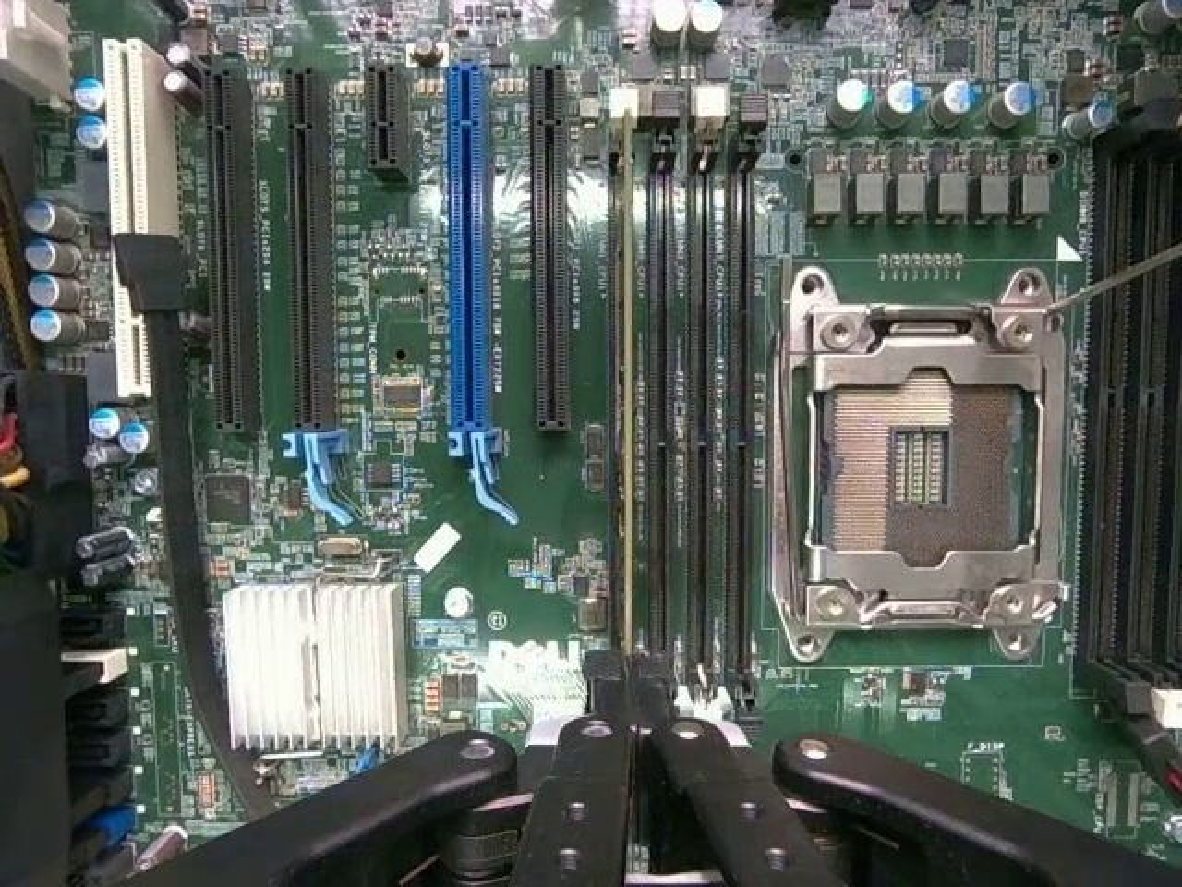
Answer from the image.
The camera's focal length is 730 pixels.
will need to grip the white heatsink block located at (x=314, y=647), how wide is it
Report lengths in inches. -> 1.7 in
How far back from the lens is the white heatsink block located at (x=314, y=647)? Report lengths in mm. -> 186 mm
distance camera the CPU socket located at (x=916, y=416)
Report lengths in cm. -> 18.7 cm
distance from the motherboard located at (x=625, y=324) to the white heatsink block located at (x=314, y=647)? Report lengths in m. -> 0.115 m
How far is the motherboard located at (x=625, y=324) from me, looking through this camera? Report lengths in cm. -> 18.5 cm
